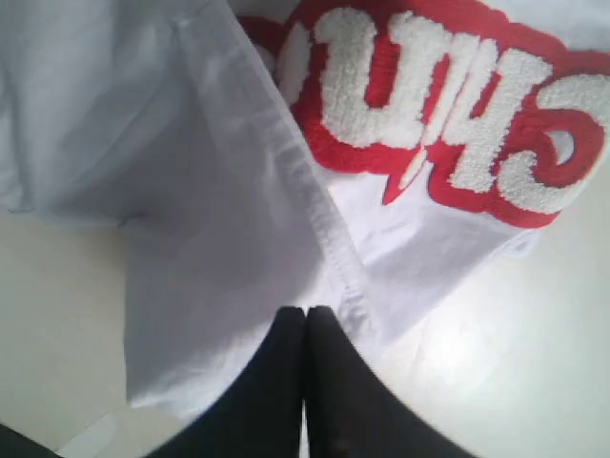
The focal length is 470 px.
For alignment with the fuzzy red-and-white lettering seen at (448, 106), is a left correction of the hand required? Return a boolean.
=> false
How far forward must the end effector still travel before its fingertips come level with the fuzzy red-and-white lettering seen at (448, 106)?
=> The fuzzy red-and-white lettering seen at (448, 106) is 89 millimeters ahead.
